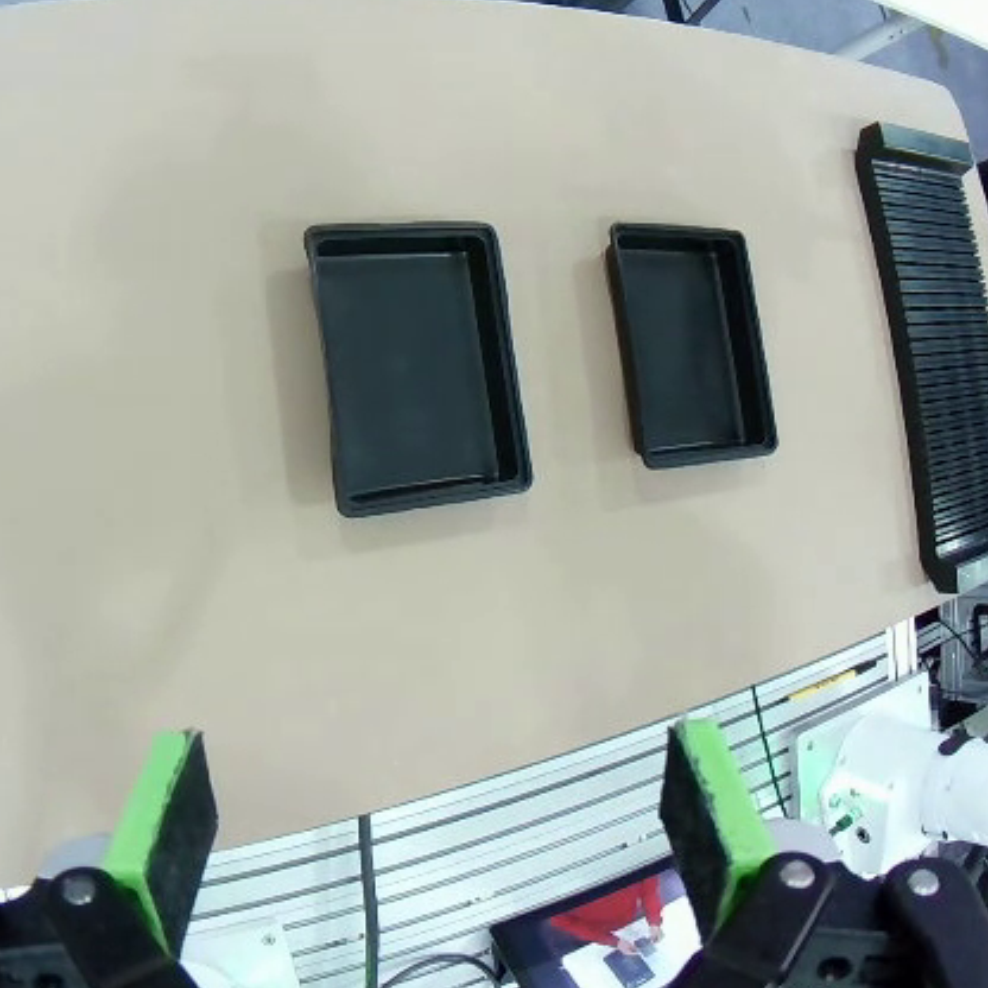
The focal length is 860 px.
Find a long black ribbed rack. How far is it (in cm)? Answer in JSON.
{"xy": [972, 540], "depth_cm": 77.7}
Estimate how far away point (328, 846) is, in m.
0.69
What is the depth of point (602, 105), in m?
0.66
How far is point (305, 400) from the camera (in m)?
0.56
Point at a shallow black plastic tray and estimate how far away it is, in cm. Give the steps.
Position in the image: (428, 433)
Endpoints: (403, 226), (435, 504)
Span in the image = sqrt((435 - 403)^2 + (504 - 226)^2) = 280 px
Real span: about 18.9 cm
Depth = focal length * real span / span in the image = 860 * 18.9 / 280 = 58.0 cm
